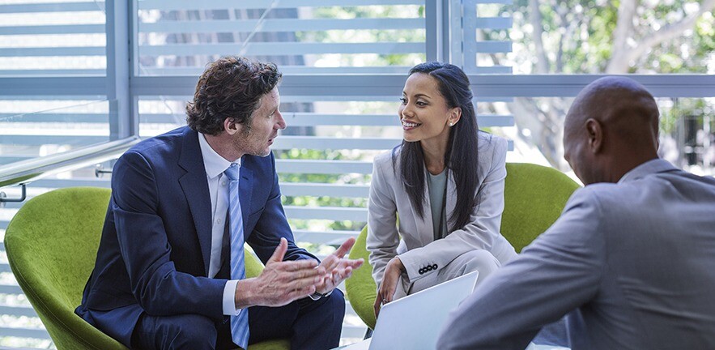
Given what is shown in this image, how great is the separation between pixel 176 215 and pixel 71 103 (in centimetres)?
162

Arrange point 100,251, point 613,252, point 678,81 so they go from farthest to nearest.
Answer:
point 678,81 → point 100,251 → point 613,252

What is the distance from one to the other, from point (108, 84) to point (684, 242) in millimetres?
3028

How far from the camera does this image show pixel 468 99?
9.46 feet

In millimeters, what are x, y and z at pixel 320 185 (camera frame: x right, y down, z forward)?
(-174, 51, 3684)

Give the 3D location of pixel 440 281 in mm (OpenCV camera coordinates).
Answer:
(280, 358, 2652)

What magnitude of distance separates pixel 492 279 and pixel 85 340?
4.40 feet

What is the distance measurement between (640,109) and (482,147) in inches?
62.0

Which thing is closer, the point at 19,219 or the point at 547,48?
the point at 19,219

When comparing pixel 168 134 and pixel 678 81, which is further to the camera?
pixel 678 81

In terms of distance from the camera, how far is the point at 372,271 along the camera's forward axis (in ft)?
9.32

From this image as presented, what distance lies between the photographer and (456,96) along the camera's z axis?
2828 mm

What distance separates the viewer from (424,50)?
3488 mm

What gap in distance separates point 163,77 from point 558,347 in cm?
239

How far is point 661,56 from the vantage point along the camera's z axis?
12.2ft

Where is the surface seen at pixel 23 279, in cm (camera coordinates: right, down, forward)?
(-92, 29, 217)

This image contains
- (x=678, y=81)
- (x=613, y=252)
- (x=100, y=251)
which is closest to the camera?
(x=613, y=252)

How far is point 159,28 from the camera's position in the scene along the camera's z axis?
12.2ft

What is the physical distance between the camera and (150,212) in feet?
7.18

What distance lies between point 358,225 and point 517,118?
90cm

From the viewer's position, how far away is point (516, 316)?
3.79 feet

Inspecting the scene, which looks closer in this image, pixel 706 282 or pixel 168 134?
pixel 706 282

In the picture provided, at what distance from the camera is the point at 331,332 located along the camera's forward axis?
7.84ft
